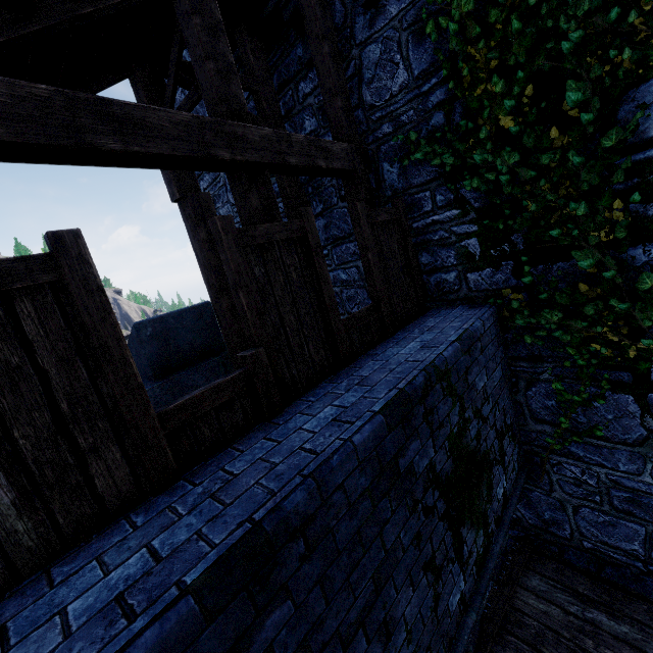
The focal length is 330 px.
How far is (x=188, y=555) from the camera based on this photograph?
1562mm

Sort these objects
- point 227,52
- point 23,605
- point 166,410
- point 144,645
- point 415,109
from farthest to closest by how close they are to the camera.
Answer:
1. point 415,109
2. point 227,52
3. point 166,410
4. point 23,605
5. point 144,645

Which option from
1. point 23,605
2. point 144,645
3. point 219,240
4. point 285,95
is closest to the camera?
point 144,645

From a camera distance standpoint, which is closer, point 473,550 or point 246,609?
point 246,609

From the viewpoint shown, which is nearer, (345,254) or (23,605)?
(23,605)

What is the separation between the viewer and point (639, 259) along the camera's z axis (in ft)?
10.9

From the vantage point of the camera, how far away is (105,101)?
2293 mm

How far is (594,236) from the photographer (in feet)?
11.4

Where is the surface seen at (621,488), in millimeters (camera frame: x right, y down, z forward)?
(3735, 2045, 4129)

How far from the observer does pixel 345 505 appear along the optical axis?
206 cm

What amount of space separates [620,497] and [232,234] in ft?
18.4

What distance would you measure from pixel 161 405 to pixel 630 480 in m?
6.41

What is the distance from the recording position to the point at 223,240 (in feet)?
8.46

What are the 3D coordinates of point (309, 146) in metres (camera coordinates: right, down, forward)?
(-0.21, -2.21, 4.00)

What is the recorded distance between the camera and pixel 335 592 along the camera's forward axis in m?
1.96

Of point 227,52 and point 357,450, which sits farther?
point 227,52

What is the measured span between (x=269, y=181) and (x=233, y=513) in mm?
3230

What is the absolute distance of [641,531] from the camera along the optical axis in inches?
163

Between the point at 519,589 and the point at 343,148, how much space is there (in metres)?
6.69

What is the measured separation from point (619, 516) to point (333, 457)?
4.68 metres

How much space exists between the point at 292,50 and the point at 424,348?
5.56m

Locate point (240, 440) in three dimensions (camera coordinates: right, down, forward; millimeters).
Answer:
(-677, 894, 2564)

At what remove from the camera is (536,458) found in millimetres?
4809
